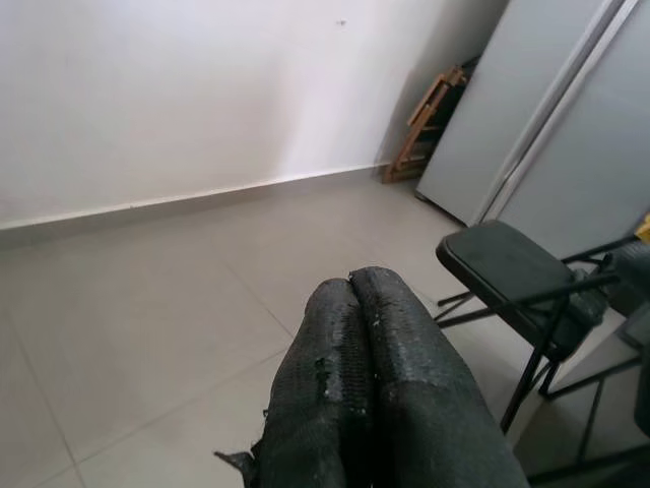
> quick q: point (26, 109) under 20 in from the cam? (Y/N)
N
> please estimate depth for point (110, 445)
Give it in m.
0.817 m
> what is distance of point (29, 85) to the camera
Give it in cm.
88.9 cm
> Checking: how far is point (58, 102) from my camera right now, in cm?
94.5 cm
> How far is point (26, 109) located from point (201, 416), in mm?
777 mm
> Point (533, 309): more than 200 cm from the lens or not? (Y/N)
N
